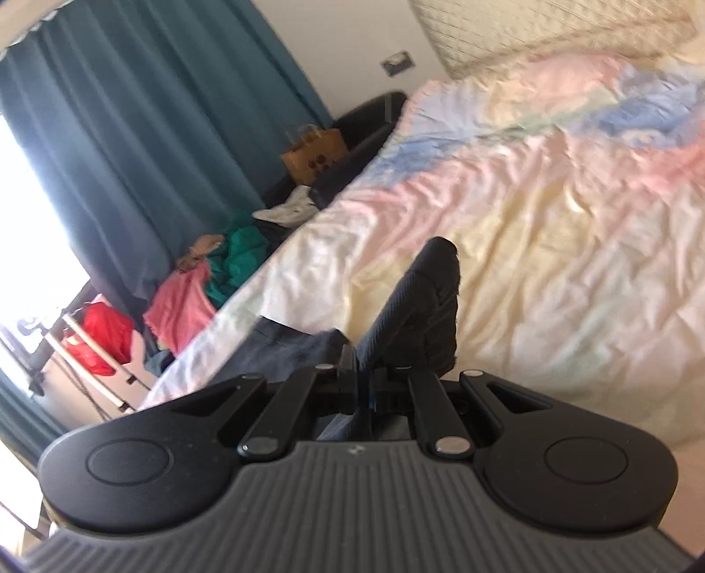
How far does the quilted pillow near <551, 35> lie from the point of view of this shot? Around 679 millimetres
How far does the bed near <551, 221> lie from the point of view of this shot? Around 349 millimetres
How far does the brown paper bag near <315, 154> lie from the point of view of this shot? Around 1615 millimetres
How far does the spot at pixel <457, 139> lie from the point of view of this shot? Around 719 millimetres
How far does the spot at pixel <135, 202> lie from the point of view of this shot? Around 1389 millimetres
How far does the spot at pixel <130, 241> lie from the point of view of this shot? Around 1378 millimetres
